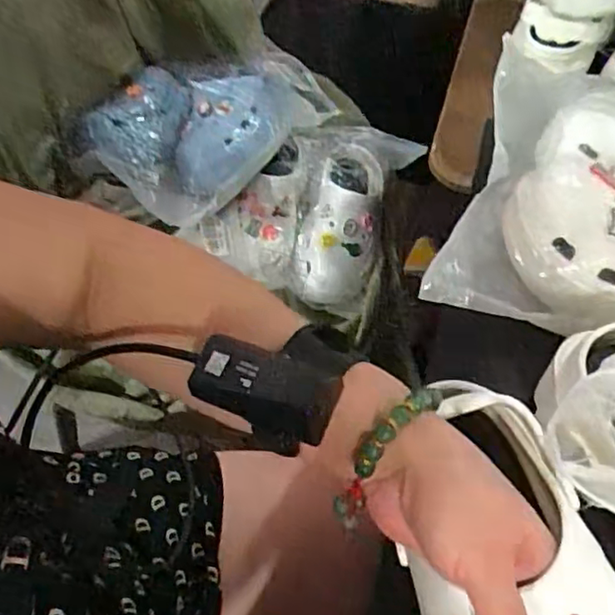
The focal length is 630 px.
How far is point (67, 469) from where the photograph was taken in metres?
0.517

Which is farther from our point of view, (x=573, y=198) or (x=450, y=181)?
(x=450, y=181)

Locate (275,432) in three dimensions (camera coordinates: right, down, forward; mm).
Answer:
(-15, 59, 301)

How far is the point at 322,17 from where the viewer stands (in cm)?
126.7

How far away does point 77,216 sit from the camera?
1.177 feet

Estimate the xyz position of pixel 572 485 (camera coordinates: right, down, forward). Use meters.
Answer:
(0.133, 0.089, 0.317)

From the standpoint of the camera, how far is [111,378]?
0.674 metres

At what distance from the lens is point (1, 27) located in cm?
72.1

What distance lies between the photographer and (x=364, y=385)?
12.59 inches

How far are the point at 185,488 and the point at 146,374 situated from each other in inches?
8.86

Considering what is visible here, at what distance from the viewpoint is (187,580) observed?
0.517 m

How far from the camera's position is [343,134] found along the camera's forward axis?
90.6cm

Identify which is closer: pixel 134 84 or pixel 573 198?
pixel 573 198

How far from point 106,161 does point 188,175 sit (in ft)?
0.353

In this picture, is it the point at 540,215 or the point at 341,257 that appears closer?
the point at 540,215

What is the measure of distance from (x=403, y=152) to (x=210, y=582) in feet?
2.152

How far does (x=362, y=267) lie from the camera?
869 mm

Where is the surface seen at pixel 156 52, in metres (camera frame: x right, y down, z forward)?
(-0.215, -0.362, 0.893)

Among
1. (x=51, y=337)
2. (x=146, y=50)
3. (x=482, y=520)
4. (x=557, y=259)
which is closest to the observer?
(x=482, y=520)

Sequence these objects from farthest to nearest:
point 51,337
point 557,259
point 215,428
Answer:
point 215,428
point 557,259
point 51,337

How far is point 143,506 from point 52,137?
19.45 inches

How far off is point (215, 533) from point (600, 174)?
42.2 centimetres

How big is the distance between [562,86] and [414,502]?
1.412 feet
